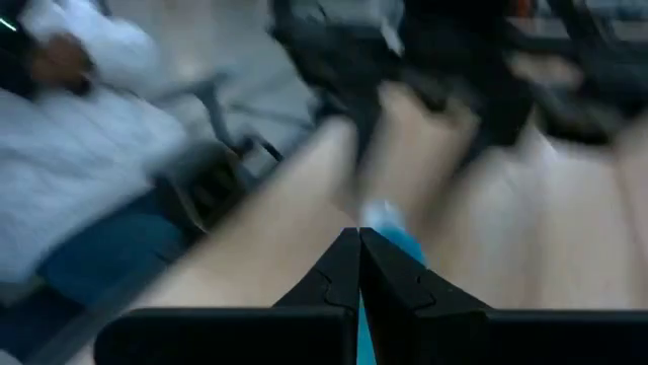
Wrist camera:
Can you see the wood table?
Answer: yes
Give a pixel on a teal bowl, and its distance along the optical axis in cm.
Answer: can't see any teal bowl
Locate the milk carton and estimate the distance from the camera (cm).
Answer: no milk carton in view
